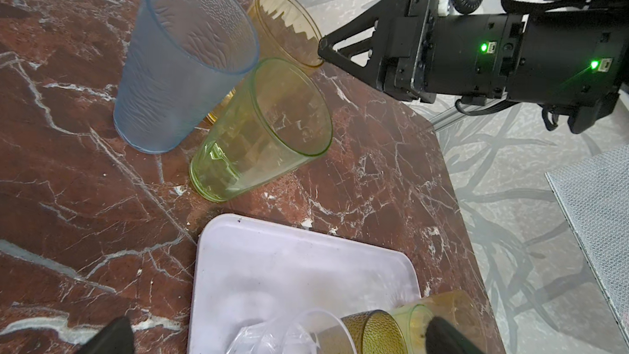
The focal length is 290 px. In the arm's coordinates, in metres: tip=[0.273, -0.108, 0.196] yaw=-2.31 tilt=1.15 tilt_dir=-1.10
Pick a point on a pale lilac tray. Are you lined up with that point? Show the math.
Pale lilac tray: pixel (273, 262)
Spot straight below the gripper: (126, 349)
Error right in the image ≈ 0.132 m
Error up in the image ≈ 0.082 m
Image right, in the arm's axes = (cos(yaw), sin(yaw)) = (cos(-2.31), sin(-2.31)) = (-0.674, -0.739)
Image up, in the arm's axes = (-sin(yaw), cos(yaw)) = (0.739, -0.674)
Move = error right * image right + error up * image up = 0.132 * (-0.674, -0.739) + 0.082 * (0.739, -0.674) = (-0.028, -0.153) m
New position = tip + move = (0.273, -0.108) + (-0.028, -0.153) = (0.245, -0.261) m
Length of the move = sqrt((-0.028)^2 + (-0.153)^2) = 0.156 m
Lined up (within 0.02 m)? 0.156 >= 0.02, so no
